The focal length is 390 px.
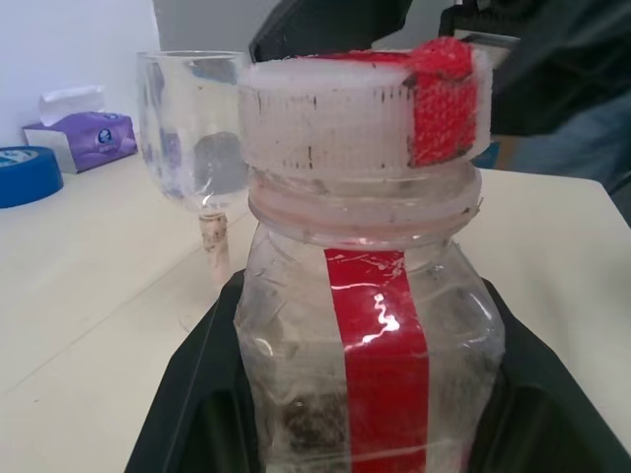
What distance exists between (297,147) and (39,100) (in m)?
0.637

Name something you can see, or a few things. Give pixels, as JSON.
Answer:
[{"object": "wine glass", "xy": [195, 138]}]

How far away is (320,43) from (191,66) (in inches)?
3.95

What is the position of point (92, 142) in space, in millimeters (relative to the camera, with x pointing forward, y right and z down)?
(575, -336, -140)

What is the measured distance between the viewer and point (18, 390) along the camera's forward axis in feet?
0.736

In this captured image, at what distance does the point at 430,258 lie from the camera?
62mm

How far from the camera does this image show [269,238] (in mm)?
66

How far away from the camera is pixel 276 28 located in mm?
105

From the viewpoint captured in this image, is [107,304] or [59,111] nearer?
[107,304]

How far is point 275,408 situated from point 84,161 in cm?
62.7

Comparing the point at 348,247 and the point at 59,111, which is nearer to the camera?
the point at 348,247

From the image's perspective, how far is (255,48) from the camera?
105mm

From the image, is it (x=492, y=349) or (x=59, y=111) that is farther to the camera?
(x=59, y=111)

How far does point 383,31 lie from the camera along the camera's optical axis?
127mm

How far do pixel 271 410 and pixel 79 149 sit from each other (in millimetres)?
623

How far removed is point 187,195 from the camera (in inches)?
8.72

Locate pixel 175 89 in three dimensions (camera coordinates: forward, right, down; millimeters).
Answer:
(193, -71, -74)

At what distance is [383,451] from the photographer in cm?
6.0
